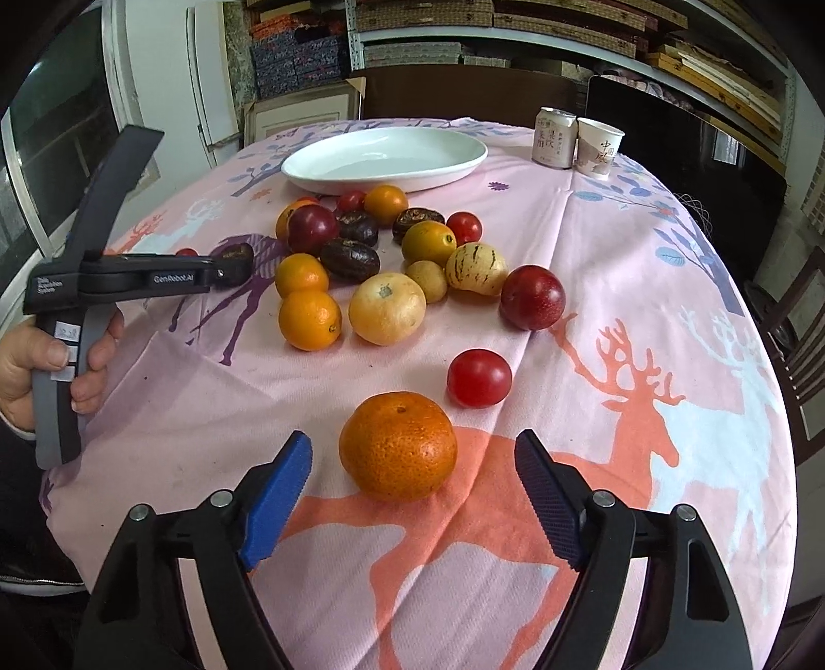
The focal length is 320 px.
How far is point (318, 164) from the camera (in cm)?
37.5
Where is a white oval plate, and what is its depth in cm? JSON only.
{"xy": [413, 159], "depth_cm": 37.4}
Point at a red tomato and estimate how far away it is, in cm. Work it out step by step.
Location: (479, 378)
Edge pixels: (447, 378), (511, 378)
Size in pixels = 511 − 447 = 64 px
Real size ≈ 3.1 cm
Distance from the camera = focal length × real size / size in pixels = 320 × 3.1 / 64 = 15.5 cm
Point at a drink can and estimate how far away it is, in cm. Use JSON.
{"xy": [557, 129], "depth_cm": 33.1}
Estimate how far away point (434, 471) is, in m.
0.11
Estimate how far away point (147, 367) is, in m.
0.18
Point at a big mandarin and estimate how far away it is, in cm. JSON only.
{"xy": [396, 442], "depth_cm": 10.6}
